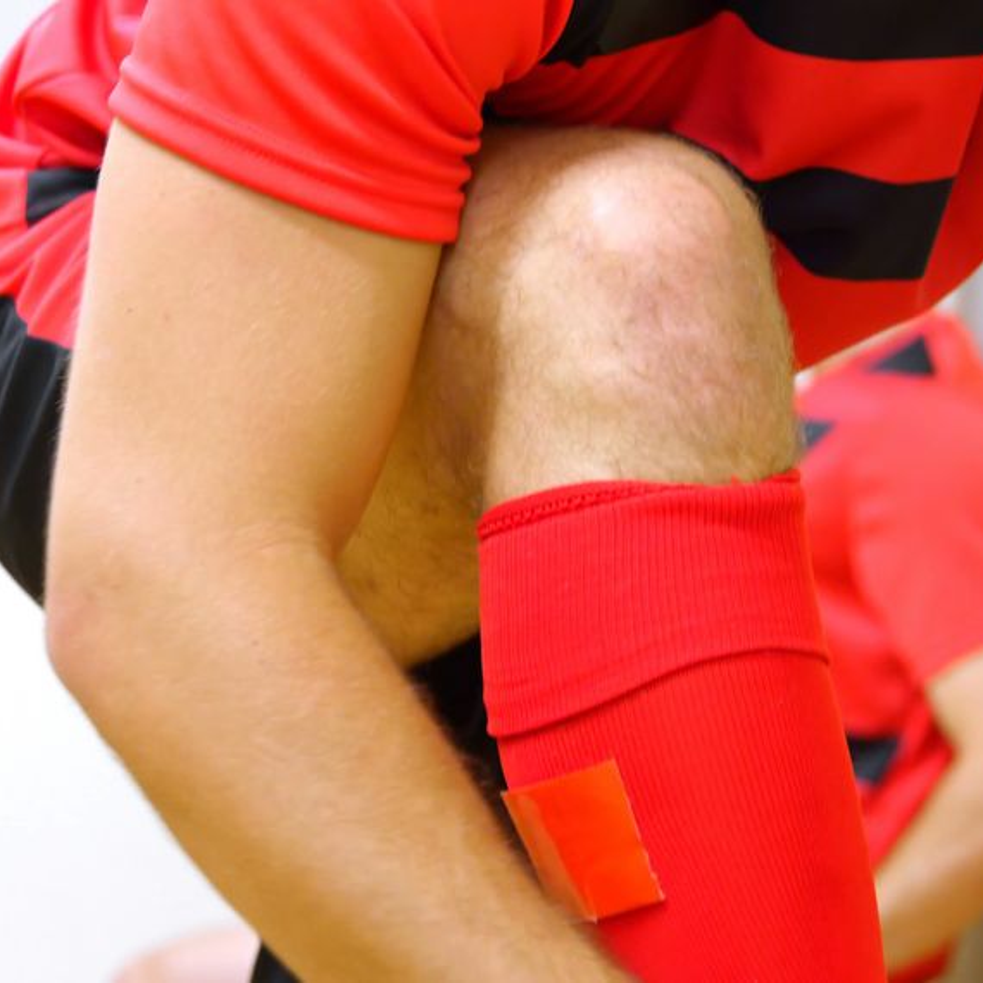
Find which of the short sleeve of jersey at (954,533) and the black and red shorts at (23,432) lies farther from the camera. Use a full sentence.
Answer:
Checking the short sleeve of jersey at (954,533) against the black and red shorts at (23,432), the farther from the camera turns out to be the short sleeve of jersey.
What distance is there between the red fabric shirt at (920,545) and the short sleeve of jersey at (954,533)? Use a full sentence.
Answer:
The distance separating the red fabric shirt at (920,545) and the short sleeve of jersey at (954,533) is roughly 0.03m.
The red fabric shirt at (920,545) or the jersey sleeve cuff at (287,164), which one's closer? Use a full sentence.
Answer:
Of the jersey sleeve cuff at (287,164) and the red fabric shirt at (920,545), nearest the camera position is the jersey sleeve cuff.
